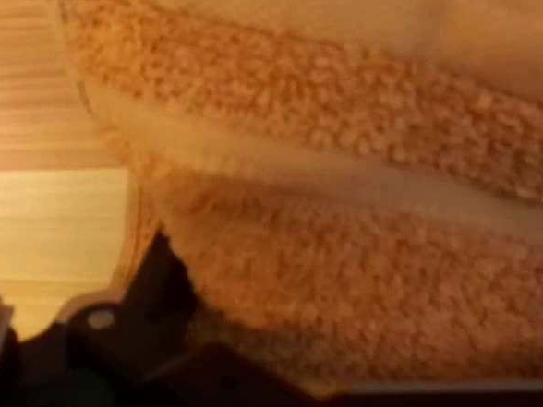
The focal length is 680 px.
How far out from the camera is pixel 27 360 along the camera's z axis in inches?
4.20

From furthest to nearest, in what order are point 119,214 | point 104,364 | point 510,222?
point 119,214 → point 510,222 → point 104,364

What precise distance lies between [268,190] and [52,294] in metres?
0.082

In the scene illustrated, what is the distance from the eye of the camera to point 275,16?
0.123 meters

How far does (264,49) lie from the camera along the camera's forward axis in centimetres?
12.3

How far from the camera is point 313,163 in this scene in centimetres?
12.4

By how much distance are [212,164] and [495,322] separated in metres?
0.059

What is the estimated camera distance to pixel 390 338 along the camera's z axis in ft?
0.411

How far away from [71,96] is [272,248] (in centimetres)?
6.7

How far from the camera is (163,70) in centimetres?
12.8

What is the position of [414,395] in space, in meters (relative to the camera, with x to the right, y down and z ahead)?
(0.019, 0.026, 0.094)

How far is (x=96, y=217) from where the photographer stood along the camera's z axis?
16.8 cm

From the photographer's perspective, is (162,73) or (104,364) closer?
(104,364)

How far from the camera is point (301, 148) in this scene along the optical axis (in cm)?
12.4

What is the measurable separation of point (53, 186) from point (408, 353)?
0.096m

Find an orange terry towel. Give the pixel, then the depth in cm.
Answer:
(337, 78), 12.1 cm

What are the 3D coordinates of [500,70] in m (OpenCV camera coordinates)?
(0.040, -0.023, 0.119)

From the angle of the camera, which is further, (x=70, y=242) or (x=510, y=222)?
(x=70, y=242)
